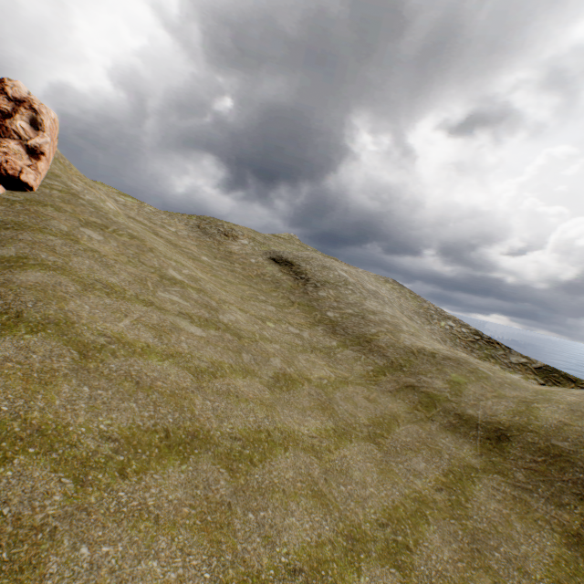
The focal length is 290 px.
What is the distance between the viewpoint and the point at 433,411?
1381 cm

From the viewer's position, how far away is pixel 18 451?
490 cm

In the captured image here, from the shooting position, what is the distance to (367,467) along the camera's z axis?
9.30 m

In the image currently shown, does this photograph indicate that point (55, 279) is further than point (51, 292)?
Yes

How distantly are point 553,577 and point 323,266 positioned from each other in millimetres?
27361

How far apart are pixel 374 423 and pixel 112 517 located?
9.59 metres

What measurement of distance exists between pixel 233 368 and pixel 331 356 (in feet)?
25.6

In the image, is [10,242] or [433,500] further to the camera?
[10,242]

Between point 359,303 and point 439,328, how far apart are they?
1654 centimetres

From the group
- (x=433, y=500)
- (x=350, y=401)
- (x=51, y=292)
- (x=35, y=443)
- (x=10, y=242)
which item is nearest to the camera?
(x=35, y=443)

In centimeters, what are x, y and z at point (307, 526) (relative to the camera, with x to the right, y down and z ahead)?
(34, 530, 662)

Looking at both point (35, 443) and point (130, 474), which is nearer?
point (35, 443)

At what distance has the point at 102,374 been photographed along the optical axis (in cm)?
716

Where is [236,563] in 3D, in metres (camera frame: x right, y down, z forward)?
(-1.02, 5.01, 5.39)

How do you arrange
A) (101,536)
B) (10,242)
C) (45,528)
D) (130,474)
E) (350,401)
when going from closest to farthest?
(45,528) < (101,536) < (130,474) < (10,242) < (350,401)

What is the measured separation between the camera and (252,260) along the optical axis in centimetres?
3138

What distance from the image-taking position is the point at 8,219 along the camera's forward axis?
11102mm

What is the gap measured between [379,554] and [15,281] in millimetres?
11645

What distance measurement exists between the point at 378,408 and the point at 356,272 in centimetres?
2983

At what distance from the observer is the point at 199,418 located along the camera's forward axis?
306 inches

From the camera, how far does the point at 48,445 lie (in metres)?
5.22

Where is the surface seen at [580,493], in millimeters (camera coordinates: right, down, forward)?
(9311, 6487, 9414)

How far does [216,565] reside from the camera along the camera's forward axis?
520 centimetres
